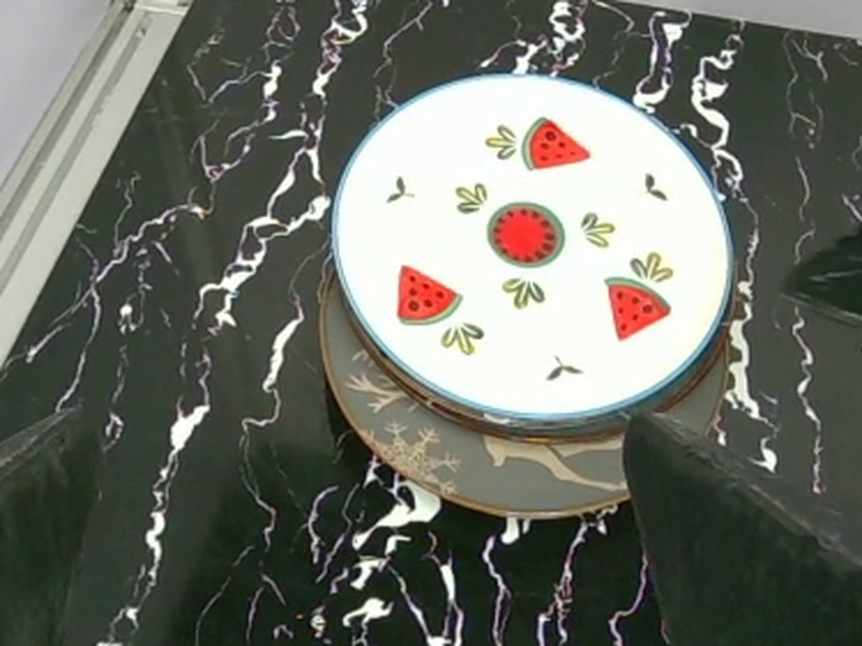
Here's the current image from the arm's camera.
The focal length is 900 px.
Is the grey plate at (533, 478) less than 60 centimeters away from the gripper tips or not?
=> yes
